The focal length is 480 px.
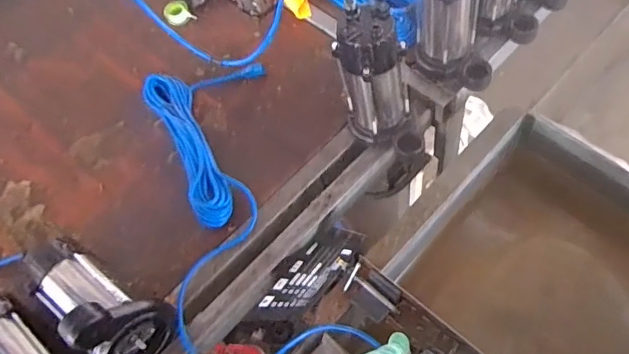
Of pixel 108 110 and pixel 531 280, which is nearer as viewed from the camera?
pixel 531 280

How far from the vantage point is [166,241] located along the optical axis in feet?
2.852

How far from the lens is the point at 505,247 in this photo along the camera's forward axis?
3.003ft

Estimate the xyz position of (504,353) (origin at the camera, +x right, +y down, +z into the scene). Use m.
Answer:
(0.333, 0.310, 0.779)

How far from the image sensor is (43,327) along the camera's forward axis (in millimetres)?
789

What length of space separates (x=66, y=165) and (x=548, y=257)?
3.098ft

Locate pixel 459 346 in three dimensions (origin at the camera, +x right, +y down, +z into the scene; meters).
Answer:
(0.215, 0.251, 0.668)

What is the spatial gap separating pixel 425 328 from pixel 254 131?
0.495 meters

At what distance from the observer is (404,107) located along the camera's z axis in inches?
33.73

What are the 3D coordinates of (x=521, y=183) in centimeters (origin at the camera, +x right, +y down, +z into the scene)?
(44.4, 1.1, 97.5)

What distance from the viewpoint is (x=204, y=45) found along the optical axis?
111.1cm

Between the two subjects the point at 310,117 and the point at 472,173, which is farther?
the point at 310,117

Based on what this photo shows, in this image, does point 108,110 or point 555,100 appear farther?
point 555,100

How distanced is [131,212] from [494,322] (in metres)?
0.692

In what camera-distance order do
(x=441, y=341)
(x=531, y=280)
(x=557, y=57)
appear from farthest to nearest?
(x=557, y=57) → (x=531, y=280) → (x=441, y=341)

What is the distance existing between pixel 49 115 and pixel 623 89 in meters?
1.781

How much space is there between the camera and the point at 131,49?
1114 millimetres

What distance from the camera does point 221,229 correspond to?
33.44 inches

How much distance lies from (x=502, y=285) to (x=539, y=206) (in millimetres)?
218

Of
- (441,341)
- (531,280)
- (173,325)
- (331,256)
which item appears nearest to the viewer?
(441,341)

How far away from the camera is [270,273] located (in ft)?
2.659

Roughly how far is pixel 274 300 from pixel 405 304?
0.667m

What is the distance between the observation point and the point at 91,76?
3.637ft
